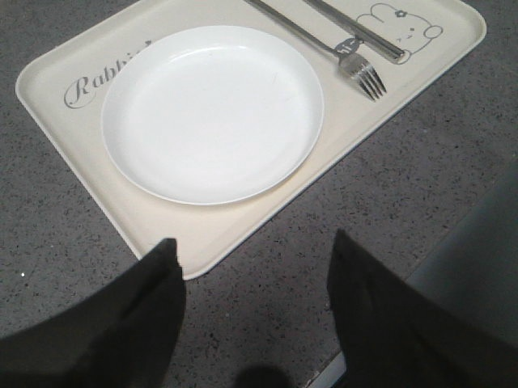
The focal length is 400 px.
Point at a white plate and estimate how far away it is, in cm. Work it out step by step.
Location: (213, 115)
Edges: (101, 115), (323, 115)
Size in pixels = 323 - 101 = 222 px
Physical size ≈ 18.4 cm
Distance = focal length × physical size / size in pixels = 400 × 18.4 / 222 = 33.2 cm
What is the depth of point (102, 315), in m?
0.075
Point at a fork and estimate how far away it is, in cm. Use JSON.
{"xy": [357, 68], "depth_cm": 34.6}
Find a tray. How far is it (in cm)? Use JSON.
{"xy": [61, 88], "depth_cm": 37.1}
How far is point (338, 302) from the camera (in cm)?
11.2
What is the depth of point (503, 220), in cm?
29.3
